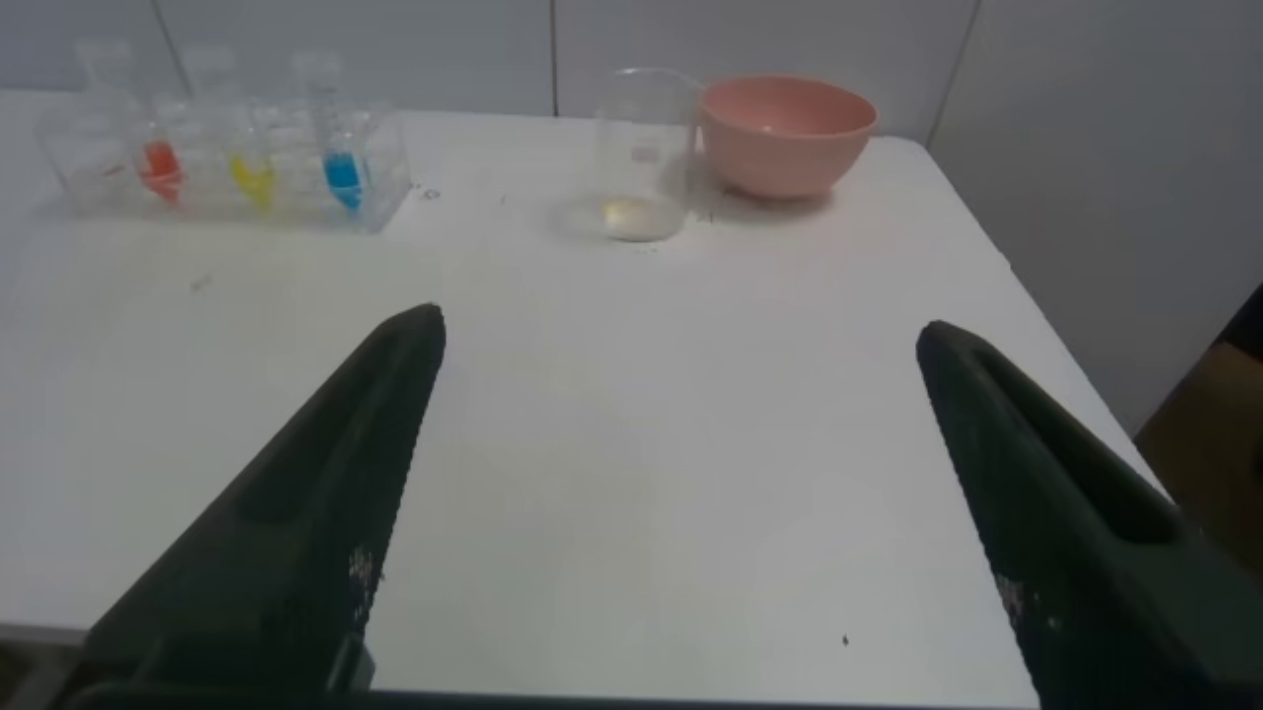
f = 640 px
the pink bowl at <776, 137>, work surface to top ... 7.4 cm.
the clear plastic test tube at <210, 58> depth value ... 65.8 cm.
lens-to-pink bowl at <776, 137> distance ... 47.8 cm.
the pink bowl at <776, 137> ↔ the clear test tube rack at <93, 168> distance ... 54.1 cm.
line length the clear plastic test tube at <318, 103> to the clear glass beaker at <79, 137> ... 23.3 cm.
